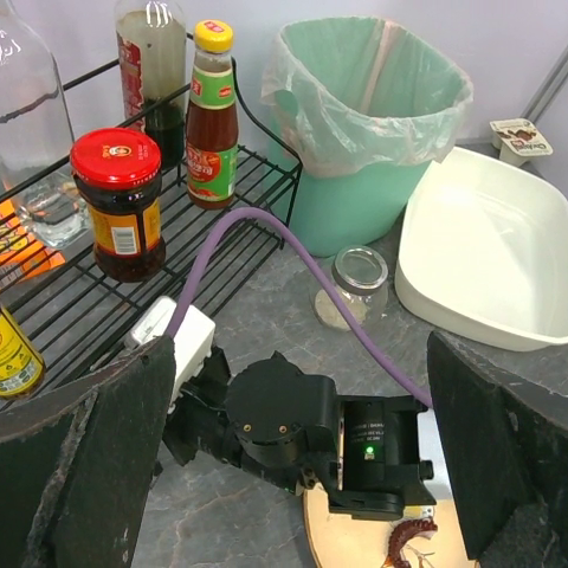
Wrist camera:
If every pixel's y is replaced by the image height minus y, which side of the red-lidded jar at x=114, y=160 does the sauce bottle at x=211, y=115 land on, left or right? Right.
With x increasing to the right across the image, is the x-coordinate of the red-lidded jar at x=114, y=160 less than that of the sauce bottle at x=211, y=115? Yes.
